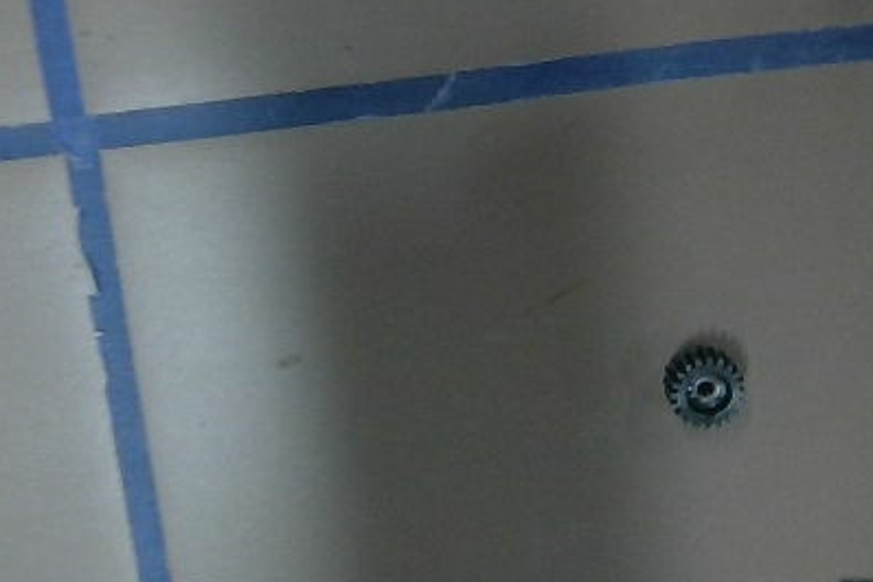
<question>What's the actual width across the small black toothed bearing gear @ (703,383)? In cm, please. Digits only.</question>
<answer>2.2</answer>
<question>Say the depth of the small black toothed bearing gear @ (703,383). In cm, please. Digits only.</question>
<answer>30.0</answer>
